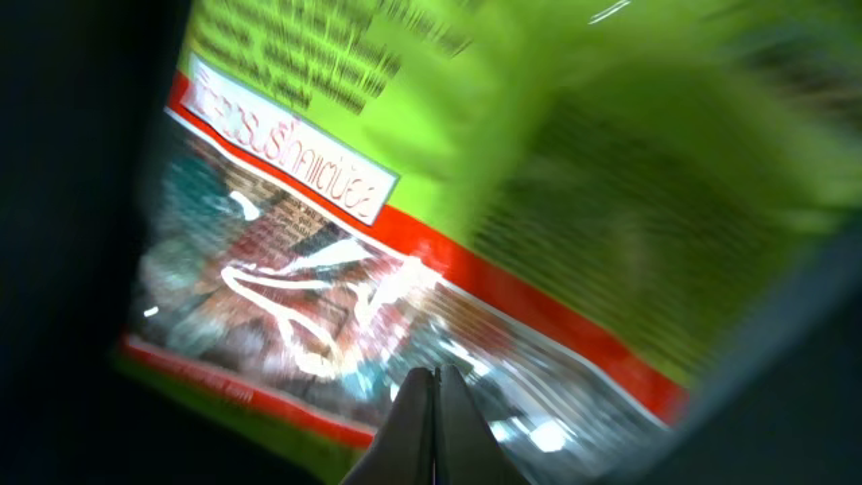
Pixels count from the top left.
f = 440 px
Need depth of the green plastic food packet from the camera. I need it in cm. 9.2 centimetres
